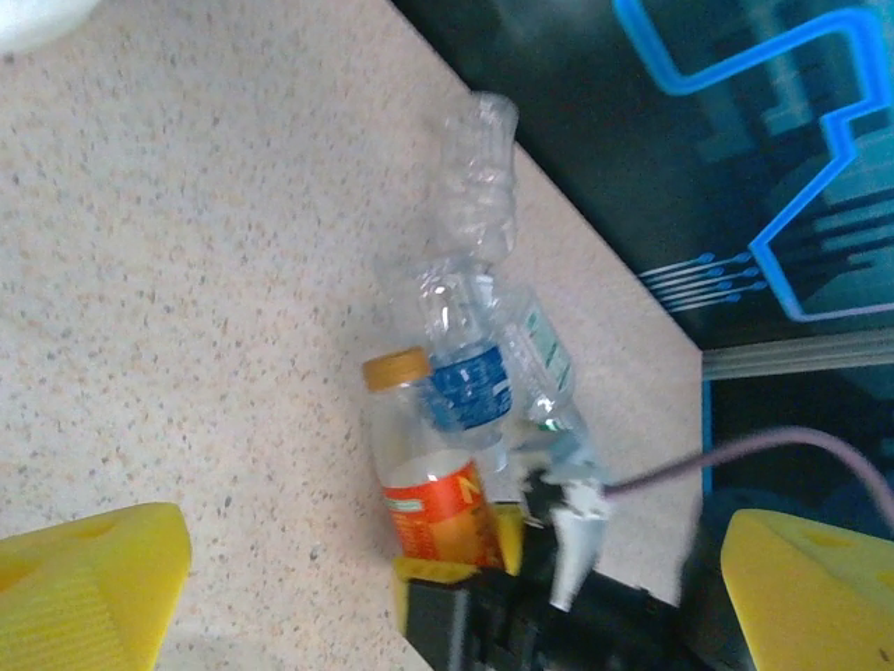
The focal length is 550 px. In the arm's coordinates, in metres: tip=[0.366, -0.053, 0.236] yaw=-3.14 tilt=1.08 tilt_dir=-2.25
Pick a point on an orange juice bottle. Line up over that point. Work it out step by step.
Orange juice bottle: at (430, 496)
Where the gripper would land: (69, 505)
Offset right in the picture ≈ 0.154 m
Offset up in the picture ≈ 0.005 m
Picture right, in the arm's axes = (cos(yaw), sin(yaw)) = (cos(-3.14), sin(-3.14)) = (-1.000, -0.002)
Picture up, in the arm's axes = (-sin(yaw), cos(yaw)) = (0.002, -1.000)
Move = offset right · picture right + offset up · picture up = 0.154 · (-1.000, -0.002) + 0.005 · (0.002, -1.000) = (-0.154, -0.005) m
New position = tip + move = (0.366, -0.053) + (-0.154, -0.005) = (0.212, -0.058) m
Length of the move = √((-0.154)² + (-0.005)²) = 0.154 m
Lined up before moving (within 0.02 m)? 0.154 ≥ 0.02, so no
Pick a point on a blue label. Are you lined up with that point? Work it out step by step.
Blue label: at (468, 385)
Where the gripper would land: (69, 505)
Offset right in the picture ≈ 0.196 m
Offset up in the picture ≈ 0.075 m
Picture right, in the arm's axes = (cos(yaw), sin(yaw)) = (cos(-3.14), sin(-3.14)) = (-1.000, -0.002)
Picture up, in the arm's axes = (-sin(yaw), cos(yaw)) = (0.002, -1.000)
Move = offset right · picture right + offset up · picture up = 0.196 · (-1.000, -0.002) + 0.075 · (0.002, -1.000) = (-0.196, -0.075) m
New position = tip + move = (0.366, -0.053) + (-0.196, -0.075) = (0.170, -0.128) m
Length of the move = √((-0.196)² + (-0.075)²) = 0.210 m
Lined up (within 0.02 m)? 0.210 ≥ 0.02, so no
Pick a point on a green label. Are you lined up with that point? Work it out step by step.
Green label: at (542, 350)
Where the gripper would land: (69, 505)
Offset right in the picture ≈ 0.281 m
Offset up in the picture ≈ 0.115 m
Picture right, in the arm's axes = (cos(yaw), sin(yaw)) = (cos(-3.14), sin(-3.14)) = (-1.000, -0.002)
Picture up, in the arm's axes = (-sin(yaw), cos(yaw)) = (0.002, -1.000)
Move = offset right · picture right + offset up · picture up = 0.281 · (-1.000, -0.002) + 0.115 · (0.002, -1.000) = (-0.281, -0.116) m
New position = tip + move = (0.366, -0.053) + (-0.281, -0.116) = (0.085, -0.169) m
Length of the move = √((-0.281)² + (-0.116)²) = 0.304 m
Lined up (within 0.02 m)? 0.304 ≥ 0.02, so no
